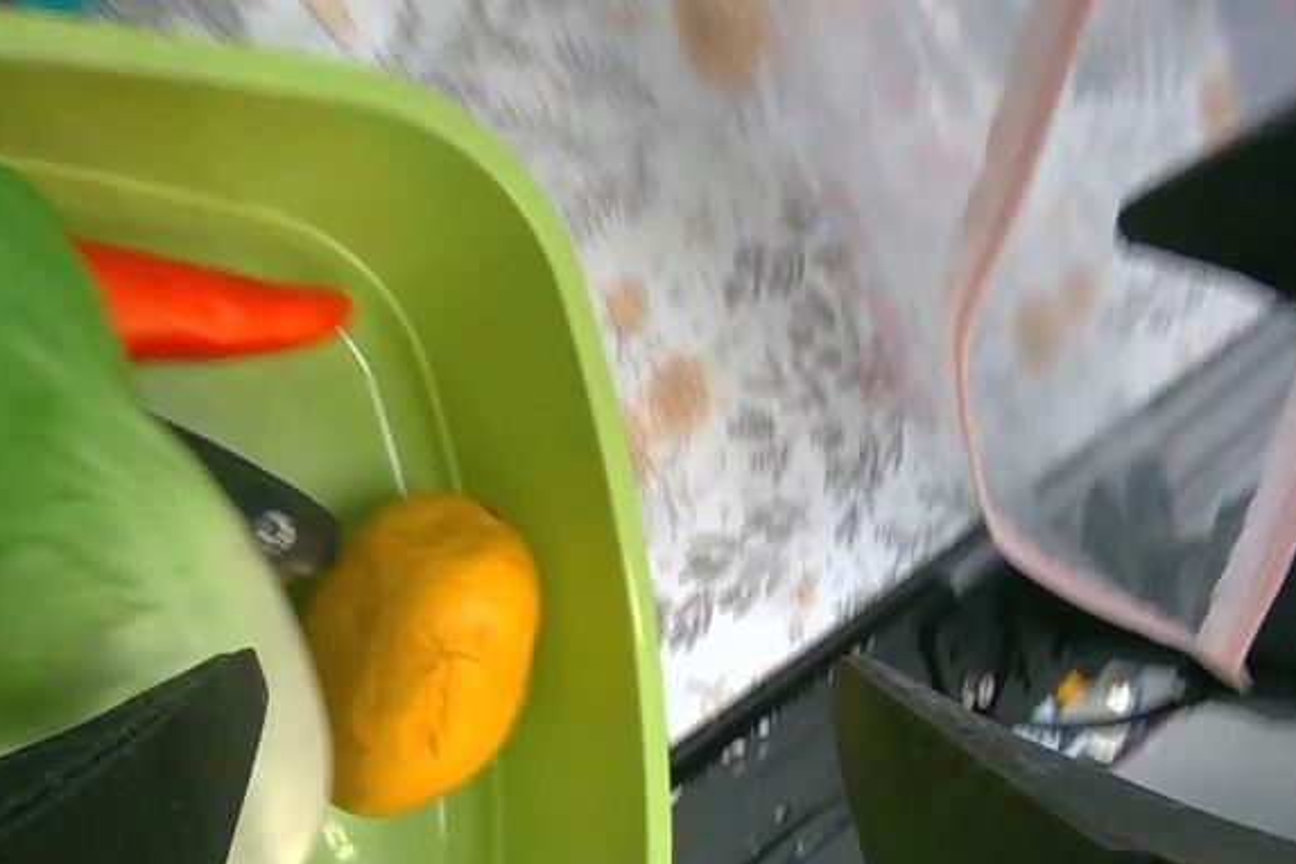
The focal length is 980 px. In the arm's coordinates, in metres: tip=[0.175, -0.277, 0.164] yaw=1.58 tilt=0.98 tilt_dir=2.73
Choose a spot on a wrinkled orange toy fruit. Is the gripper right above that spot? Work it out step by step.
Wrinkled orange toy fruit: at (421, 616)
Where the gripper would land: (300, 616)
Offset right in the image ≈ 0.021 m
Offset up in the image ≈ 0.002 m
Image right, in the arm's axes = (cos(yaw), sin(yaw)) = (cos(1.58), sin(1.58)) = (-0.009, 1.000)
Image up, in the arm's axes = (-sin(yaw), cos(yaw)) = (-1.000, -0.009)
Move = offset right × image right + offset up × image up = 0.021 × (-0.009, 1.000) + 0.002 × (-1.000, -0.009) = (-0.002, 0.021) m
Goal = tip + move = (0.175, -0.277) + (-0.002, 0.021) = (0.173, -0.256) m
Distance to move = √((-0.002)² + 0.021²) = 0.021 m
Lined up (within 0.02 m)? 0.021 ≥ 0.02, so no
